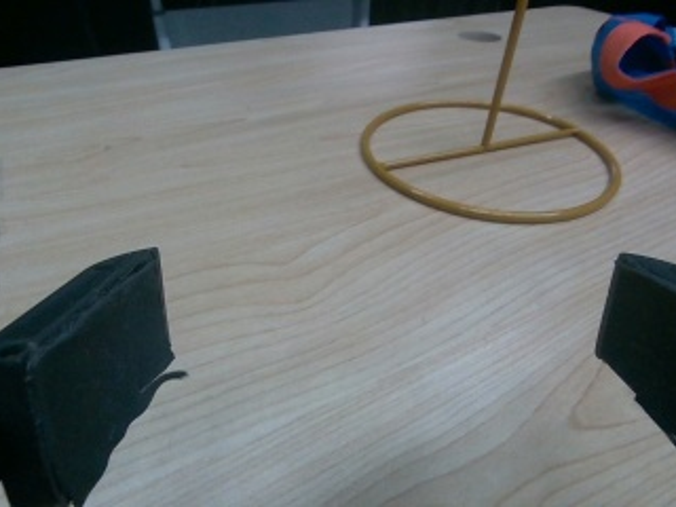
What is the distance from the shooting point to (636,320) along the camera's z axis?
8.4 cm

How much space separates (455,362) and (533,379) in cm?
2.7

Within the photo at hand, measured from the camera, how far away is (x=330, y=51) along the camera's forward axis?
46.2 cm

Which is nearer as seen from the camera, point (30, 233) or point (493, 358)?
point (493, 358)

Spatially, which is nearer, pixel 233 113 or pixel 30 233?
pixel 30 233

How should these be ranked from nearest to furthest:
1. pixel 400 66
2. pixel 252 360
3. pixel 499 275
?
pixel 252 360, pixel 499 275, pixel 400 66

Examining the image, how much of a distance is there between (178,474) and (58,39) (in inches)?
66.47

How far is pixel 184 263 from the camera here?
0.666ft

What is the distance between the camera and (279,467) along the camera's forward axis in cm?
13.3

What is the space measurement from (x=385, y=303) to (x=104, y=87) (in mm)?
325

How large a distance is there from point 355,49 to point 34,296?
0.389 metres

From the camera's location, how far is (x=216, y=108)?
1.124 feet

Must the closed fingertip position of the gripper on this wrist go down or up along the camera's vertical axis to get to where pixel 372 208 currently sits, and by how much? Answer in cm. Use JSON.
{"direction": "up", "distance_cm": 3.0}

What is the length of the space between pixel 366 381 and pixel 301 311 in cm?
4.0

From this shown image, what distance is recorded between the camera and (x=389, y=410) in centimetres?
14.8

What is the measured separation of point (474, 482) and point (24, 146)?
31.7 centimetres

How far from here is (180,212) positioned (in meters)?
0.235

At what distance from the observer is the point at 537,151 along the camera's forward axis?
297 mm

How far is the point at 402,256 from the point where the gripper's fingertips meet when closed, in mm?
99

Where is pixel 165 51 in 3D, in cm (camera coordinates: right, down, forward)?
(-17.2, -20.1, 45.4)

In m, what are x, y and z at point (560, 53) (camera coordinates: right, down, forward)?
(0.232, -0.208, 0.473)

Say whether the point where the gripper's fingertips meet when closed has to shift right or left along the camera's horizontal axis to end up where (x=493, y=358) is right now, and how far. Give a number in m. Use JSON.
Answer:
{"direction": "right", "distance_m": 0.046}

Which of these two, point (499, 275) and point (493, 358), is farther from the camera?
point (499, 275)

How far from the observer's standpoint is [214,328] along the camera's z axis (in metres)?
0.174

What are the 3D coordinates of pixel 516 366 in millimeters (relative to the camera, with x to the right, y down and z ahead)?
(64, 40, 163)

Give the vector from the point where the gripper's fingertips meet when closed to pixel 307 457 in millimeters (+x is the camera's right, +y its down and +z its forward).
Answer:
(-20, 54, 23)

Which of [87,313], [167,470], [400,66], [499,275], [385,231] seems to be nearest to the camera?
[87,313]
